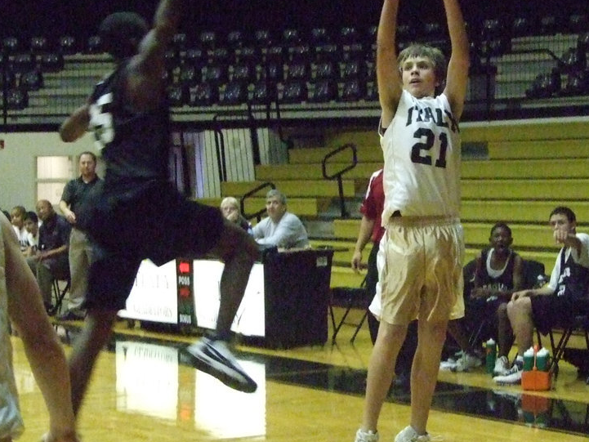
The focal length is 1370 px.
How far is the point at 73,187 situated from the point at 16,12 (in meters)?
9.84

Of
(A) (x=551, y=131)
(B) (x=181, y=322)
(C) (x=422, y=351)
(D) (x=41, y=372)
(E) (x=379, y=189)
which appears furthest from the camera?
(A) (x=551, y=131)

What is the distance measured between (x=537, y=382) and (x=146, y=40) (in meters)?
5.87

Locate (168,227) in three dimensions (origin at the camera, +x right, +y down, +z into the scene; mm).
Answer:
(-423, 22, 4621)

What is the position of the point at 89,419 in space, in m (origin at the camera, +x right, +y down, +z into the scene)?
(-1.22, 1.18, 8.19)

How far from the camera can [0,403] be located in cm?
271

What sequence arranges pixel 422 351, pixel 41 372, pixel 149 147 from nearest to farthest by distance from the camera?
pixel 41 372 → pixel 149 147 → pixel 422 351

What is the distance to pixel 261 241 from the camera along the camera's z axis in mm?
12495

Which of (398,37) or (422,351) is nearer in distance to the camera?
(422,351)

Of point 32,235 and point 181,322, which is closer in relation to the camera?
point 181,322

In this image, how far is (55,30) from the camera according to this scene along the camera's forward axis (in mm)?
21507

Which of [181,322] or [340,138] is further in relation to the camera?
[340,138]

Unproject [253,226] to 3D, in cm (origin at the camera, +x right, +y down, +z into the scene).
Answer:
(-40, 6, 1350)

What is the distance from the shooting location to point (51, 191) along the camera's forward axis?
22.9 meters

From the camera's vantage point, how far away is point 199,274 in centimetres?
1304

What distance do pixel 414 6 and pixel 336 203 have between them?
3931mm

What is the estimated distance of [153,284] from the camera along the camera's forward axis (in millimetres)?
13629

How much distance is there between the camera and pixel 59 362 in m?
2.83

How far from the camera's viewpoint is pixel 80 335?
4608mm

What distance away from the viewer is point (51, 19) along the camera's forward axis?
21.5m

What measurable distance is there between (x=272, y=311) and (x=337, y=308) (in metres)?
3.12

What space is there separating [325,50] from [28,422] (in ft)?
37.9

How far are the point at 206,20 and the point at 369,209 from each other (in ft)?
39.1
